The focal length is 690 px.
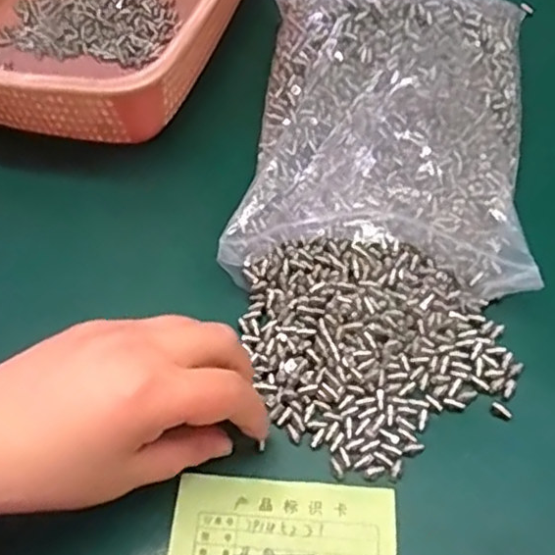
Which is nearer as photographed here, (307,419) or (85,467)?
(85,467)

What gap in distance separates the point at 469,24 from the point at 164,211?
24.9 cm

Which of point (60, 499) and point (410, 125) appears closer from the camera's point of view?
point (60, 499)

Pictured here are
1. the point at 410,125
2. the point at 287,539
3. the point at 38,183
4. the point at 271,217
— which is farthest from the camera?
the point at 38,183

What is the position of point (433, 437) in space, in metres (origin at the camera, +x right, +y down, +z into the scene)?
(0.182, 0.187, 0.808)

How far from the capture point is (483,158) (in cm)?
40.4

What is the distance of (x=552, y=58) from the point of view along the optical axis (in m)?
0.701

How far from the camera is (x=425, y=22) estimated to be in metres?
0.431

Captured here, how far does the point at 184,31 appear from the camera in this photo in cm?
40.5

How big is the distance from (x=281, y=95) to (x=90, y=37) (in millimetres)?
181

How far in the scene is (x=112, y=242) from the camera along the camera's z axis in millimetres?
514

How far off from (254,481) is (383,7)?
0.993 ft

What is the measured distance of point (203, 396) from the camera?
0.881ft

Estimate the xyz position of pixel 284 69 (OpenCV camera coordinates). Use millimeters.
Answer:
(4, -133, 437)

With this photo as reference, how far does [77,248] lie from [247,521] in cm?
27.8

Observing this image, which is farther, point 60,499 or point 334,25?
point 334,25

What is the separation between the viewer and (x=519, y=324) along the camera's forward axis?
782 millimetres

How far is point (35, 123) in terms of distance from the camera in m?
0.440

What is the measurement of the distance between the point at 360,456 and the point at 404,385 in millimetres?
43

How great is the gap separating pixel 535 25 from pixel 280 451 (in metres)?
0.559

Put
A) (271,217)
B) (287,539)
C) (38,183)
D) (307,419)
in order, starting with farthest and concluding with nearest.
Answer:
(38,183)
(271,217)
(307,419)
(287,539)

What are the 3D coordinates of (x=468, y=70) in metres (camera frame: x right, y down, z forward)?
(0.116, -0.127, 0.420)

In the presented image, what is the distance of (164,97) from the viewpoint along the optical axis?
0.423m
